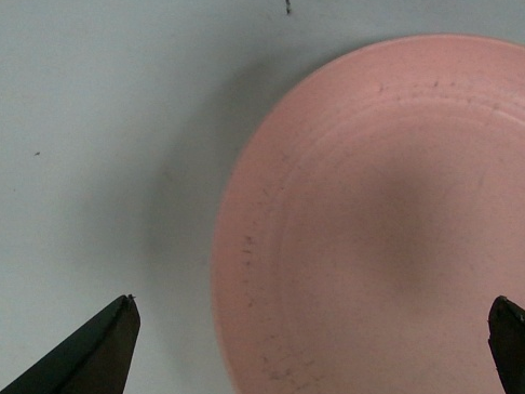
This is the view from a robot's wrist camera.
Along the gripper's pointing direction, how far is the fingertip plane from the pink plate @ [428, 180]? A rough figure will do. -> 12 cm
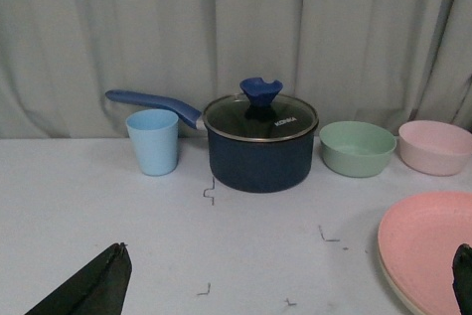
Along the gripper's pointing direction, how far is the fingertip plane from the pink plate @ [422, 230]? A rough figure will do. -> 30 cm
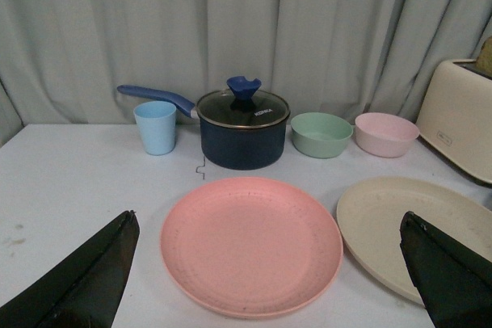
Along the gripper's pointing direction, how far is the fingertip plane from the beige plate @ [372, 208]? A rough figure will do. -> 29 cm
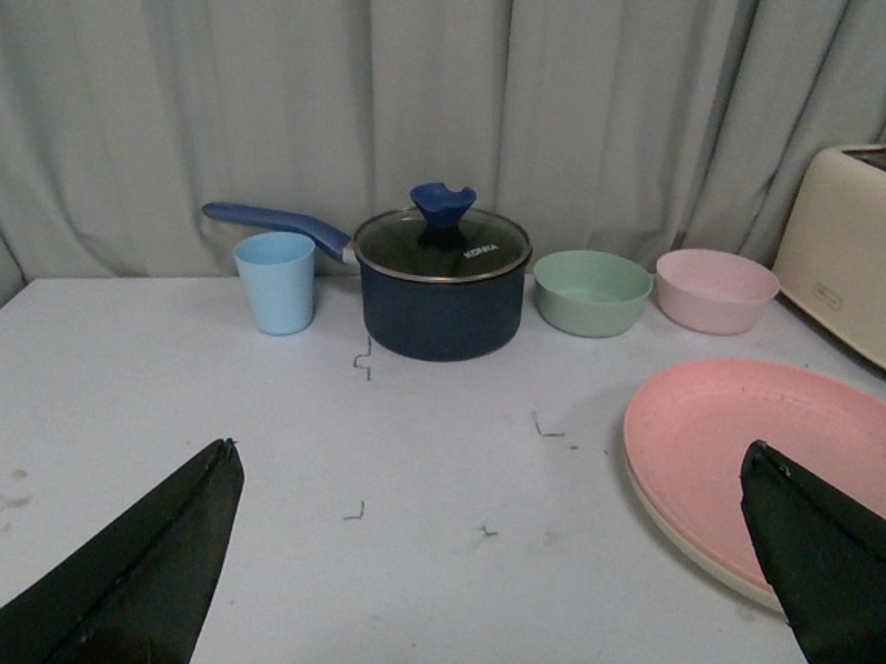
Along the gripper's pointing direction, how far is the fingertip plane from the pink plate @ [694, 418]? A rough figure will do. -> 30 cm
